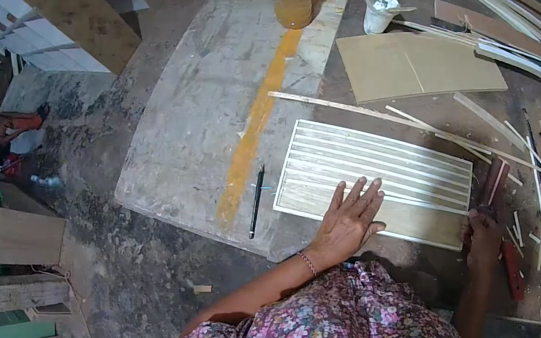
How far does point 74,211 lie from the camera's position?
178.8cm

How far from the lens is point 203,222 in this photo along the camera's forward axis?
21.47 inches

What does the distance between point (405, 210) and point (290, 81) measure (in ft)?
1.201

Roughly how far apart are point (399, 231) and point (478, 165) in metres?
0.214

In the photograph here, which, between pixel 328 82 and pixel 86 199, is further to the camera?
pixel 86 199

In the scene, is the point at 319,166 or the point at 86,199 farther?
the point at 86,199

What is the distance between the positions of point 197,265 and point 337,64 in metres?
1.261

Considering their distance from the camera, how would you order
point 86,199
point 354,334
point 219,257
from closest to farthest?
point 354,334, point 219,257, point 86,199

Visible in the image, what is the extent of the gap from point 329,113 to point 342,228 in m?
0.221

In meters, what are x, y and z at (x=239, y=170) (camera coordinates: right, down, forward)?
(-0.062, 0.002, 0.556)

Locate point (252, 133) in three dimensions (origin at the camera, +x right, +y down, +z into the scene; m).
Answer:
(-0.038, -0.075, 0.575)

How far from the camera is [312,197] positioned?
45.2cm

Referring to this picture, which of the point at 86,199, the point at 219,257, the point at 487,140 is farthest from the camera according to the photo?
the point at 86,199

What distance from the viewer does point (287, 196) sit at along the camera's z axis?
1.509 feet

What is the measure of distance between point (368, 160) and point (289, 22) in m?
0.424

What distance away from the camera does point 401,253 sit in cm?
40.1

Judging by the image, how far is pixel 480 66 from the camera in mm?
455

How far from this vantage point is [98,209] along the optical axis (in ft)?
5.574

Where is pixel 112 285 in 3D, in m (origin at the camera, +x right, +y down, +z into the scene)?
(-1.125, 0.734, 1.539)

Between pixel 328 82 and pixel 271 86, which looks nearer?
pixel 328 82

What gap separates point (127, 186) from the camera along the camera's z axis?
617mm

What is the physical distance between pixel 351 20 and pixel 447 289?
59.7 cm

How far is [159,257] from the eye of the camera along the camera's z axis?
1473mm
